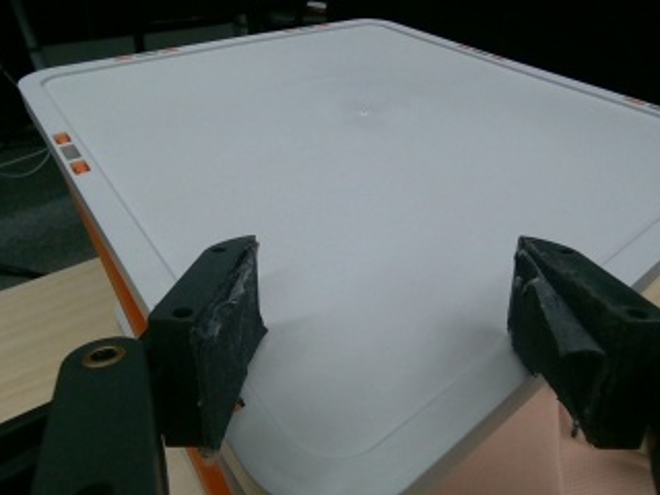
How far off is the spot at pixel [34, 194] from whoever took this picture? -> Measured from the camera, the spot at pixel [34, 194] is 165.2 centimetres away.
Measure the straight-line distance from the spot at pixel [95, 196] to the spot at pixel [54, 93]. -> From the spot at pixel [95, 196] to the spot at pixel [54, 93] it is 10.7 centimetres.
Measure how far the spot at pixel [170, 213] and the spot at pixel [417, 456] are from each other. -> Measured point to point, the spot at pixel [170, 213] and the spot at pixel [417, 456] are 10.7 centimetres apart.
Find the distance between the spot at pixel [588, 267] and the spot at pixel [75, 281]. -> A string stretched from the spot at pixel [588, 267] to the spot at pixel [75, 281] would measure 37.6 centimetres.
